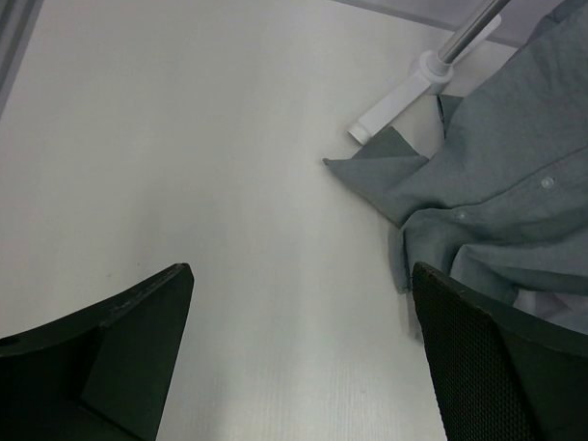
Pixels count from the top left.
**Question:** How much farther from the viewer is the spot at <305, 404> than the spot at <151, 333>, in mm?
**Answer:** 251

**Question:** Is the spot at <529, 82> nearer to the point the photo was taken from than the spot at <262, 112>? (Y/N)
**Answer:** Y

**Question:** How far away does the spot at <51, 151> sit from the point where this was shot, in mm?
**Answer:** 386

**Question:** How far is it from the spot at <396, 167> over to the spot at <247, 327>, in mm?
**Answer:** 236

